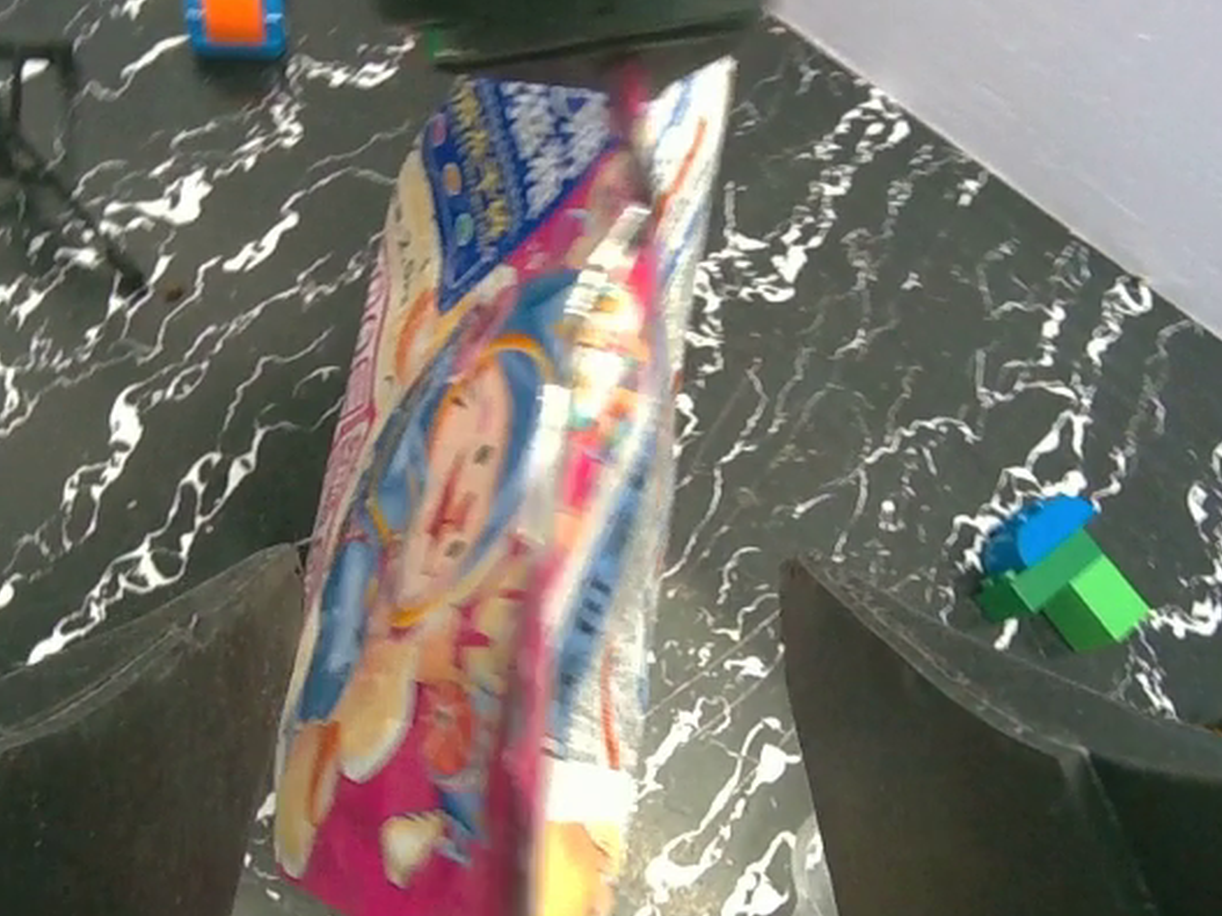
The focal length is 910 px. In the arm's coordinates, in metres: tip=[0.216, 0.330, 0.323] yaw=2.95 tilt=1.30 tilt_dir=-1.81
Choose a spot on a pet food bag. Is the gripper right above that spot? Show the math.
Pet food bag: at (476, 453)
Where the gripper would land: (425, 760)
Error right in the image ≈ -0.004 m
Error up in the image ≈ 0.052 m
Image right, in the arm's axes = (cos(yaw), sin(yaw)) = (cos(2.95), sin(2.95)) = (-0.982, 0.190)
Image up, in the arm's axes = (-sin(yaw), cos(yaw)) = (-0.190, -0.982)
Move = error right * image right + error up * image up = -0.004 * (-0.982, 0.190) + 0.052 * (-0.190, -0.982) = (-0.006, -0.052) m
Goal = tip + move = (0.216, 0.330) + (-0.006, -0.052) = (0.210, 0.278) m
Length of the move = sqrt((-0.006)^2 + (-0.052)^2) = 0.052 m
Lined up (within 0.02 m)? 0.052 >= 0.02, so no
